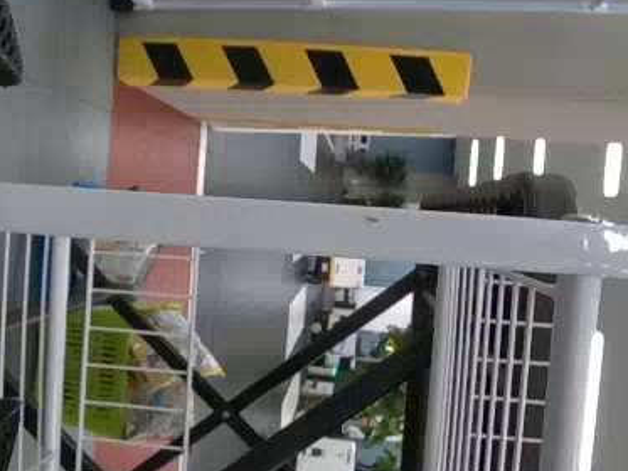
Pixel <260, 93> is more remote from the camera than pixel <61, 227> by one hundred thirty-nine centimetres.
Measured in 3D, the distance from pixel <283, 41> to pixel <287, 2> is eight centimetres.
The direct distance between pixel <460, 95> and pixel <260, 93> works out to forty-seven centimetres.
Between pixel <132, 222> and pixel <130, 19>, the distance is one hundred forty-eight centimetres.
Weighing pixel <460, 95> against pixel <132, 222> for camera distance, the nearer is pixel <132, 222>.
The picture puts pixel <287, 2> at a depth of one hundred forty-six centimetres.
